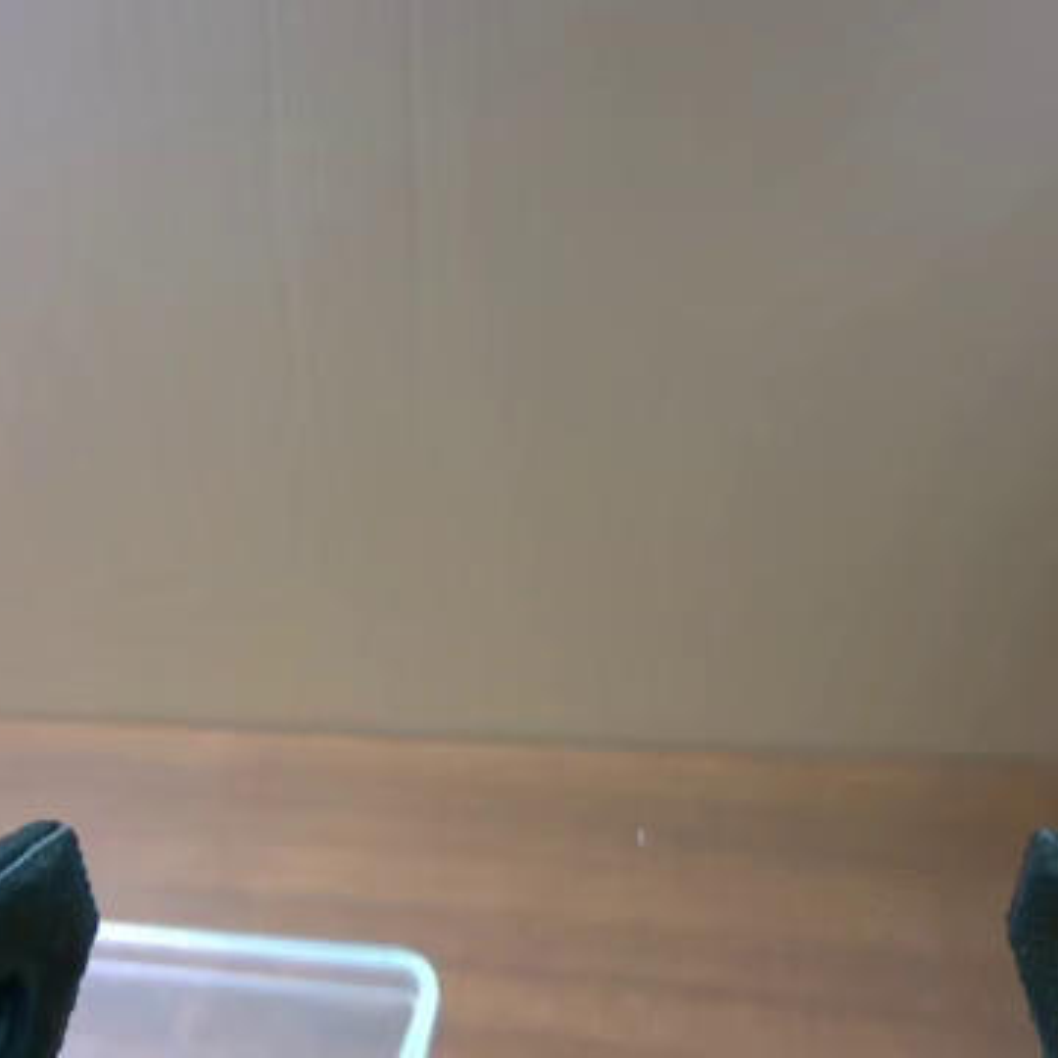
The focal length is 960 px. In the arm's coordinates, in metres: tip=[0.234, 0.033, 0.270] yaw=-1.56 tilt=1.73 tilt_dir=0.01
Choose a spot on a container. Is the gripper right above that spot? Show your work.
Container: pixel (195, 994)
Spot straight below the gripper: below the image
Error right in the image ≈ -0.150 m
Error up in the image ≈ 0.220 m
Image right, in the arm's axes = (cos(yaw), sin(yaw)) = (cos(-1.56), sin(-1.56)) = (0.011, -1.000)
Image up, in the arm's axes = (-sin(yaw), cos(yaw)) = (1.000, 0.011)
Move = error right × image right + error up × image up = -0.150 × (0.011, -1.000) + 0.220 × (1.000, 0.011) = (0.218, 0.152) m
Goal = tip + move = (0.234, 0.033) + (0.218, 0.152) = (0.452, 0.185) m
Distance to move = √(0.218² + 0.152²) = 0.266 m
Lined up (within 0.02 m)? 0.266 ≥ 0.02, so no
